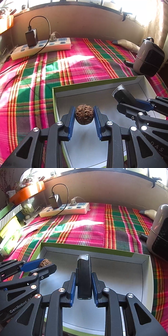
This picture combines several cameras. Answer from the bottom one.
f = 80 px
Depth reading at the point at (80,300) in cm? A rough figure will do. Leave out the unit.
12
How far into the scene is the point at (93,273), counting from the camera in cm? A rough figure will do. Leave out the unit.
11
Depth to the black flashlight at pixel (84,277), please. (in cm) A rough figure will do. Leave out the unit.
10
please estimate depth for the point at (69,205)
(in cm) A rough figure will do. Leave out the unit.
32
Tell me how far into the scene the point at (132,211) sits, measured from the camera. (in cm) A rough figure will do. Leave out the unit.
29
